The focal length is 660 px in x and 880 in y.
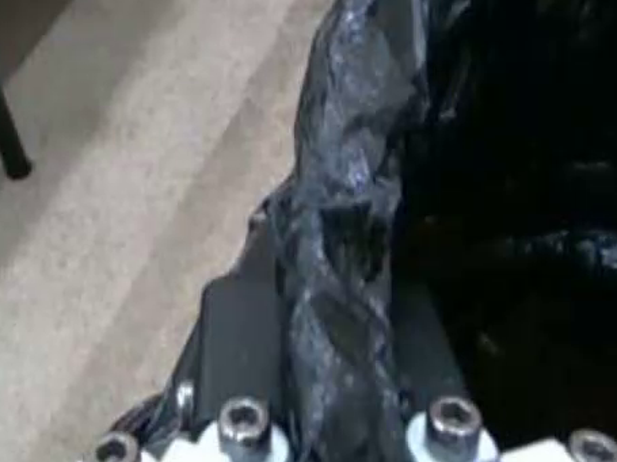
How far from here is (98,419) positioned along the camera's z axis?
1.736ft

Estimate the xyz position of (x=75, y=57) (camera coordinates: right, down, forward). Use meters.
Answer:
(-0.292, -0.163, 0.812)

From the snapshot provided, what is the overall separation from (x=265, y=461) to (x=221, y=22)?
2.544 feet

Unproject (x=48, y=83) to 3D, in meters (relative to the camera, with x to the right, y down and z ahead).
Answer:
(-0.318, -0.136, 0.788)

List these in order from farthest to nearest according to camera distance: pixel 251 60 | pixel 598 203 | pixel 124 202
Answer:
pixel 251 60, pixel 124 202, pixel 598 203

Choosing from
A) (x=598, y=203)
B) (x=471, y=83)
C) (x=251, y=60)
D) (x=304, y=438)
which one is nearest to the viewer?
(x=304, y=438)

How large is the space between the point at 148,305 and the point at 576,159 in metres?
0.461

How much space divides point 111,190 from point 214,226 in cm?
12.4

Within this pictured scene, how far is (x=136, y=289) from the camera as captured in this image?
23.68 inches

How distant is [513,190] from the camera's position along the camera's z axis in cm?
19.0

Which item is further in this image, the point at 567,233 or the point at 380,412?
the point at 567,233

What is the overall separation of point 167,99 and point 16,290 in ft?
0.792

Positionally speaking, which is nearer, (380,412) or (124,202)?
(380,412)

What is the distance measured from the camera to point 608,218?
193 mm

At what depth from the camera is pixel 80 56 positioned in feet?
2.672

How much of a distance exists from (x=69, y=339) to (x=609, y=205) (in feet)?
1.608

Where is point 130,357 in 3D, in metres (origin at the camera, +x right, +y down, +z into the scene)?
(-0.154, 0.082, 0.562)

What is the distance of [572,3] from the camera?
0.166 metres

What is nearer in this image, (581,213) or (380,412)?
(380,412)

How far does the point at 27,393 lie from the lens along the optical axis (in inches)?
21.50

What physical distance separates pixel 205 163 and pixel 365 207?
23.45 inches

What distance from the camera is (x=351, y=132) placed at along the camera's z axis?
114mm

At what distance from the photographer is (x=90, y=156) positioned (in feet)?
2.328
